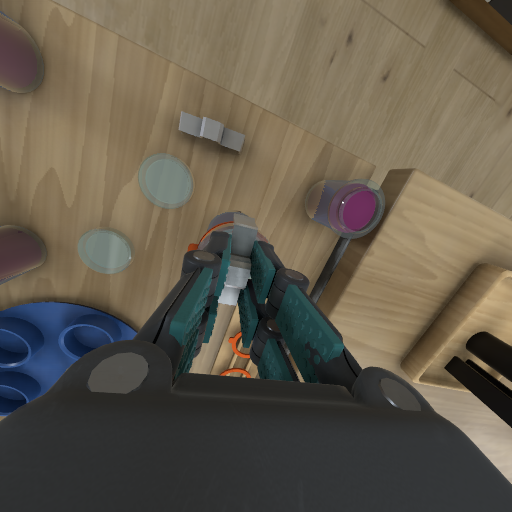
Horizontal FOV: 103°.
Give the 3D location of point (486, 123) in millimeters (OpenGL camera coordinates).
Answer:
(1252, 720, -1091)

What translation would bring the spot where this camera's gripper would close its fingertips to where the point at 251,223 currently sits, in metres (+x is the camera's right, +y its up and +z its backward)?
(0.010, 0.039, -0.015)

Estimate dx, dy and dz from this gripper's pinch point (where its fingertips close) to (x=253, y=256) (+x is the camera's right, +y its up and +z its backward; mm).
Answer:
(12, 16, -3)

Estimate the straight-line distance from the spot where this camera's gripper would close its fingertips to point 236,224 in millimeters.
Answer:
37

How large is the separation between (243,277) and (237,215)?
4.9 centimetres

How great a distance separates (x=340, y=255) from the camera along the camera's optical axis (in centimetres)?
29.2

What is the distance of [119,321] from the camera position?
28.1 centimetres

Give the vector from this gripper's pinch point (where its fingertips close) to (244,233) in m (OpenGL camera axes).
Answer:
(0.006, 0.031, -0.005)

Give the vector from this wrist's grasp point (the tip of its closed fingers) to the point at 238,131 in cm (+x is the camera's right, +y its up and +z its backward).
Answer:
(-0.6, 15.5, -9.5)

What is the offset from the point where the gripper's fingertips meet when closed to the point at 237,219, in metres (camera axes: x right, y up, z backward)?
(0.000, 0.042, -0.014)

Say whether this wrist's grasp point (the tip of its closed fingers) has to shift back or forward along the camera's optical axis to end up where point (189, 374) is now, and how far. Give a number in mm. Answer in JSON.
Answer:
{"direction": "back", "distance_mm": 88}

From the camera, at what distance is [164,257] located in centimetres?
26.4

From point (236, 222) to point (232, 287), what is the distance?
4.8 centimetres

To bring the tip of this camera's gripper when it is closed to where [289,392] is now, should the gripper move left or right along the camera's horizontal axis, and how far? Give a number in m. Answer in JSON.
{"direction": "right", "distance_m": 0.020}

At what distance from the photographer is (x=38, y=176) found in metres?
0.213

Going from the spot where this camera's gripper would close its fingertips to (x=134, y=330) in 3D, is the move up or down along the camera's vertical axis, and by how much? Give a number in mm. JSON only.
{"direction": "down", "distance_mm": 92}

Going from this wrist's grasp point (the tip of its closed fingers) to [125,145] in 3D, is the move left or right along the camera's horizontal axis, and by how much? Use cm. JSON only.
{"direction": "left", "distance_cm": 12.6}

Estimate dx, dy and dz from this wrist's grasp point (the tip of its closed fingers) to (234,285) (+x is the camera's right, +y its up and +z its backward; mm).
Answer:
(-1, -3, -4)

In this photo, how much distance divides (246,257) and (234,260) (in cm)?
1.3

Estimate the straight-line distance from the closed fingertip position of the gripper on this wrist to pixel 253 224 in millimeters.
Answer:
42
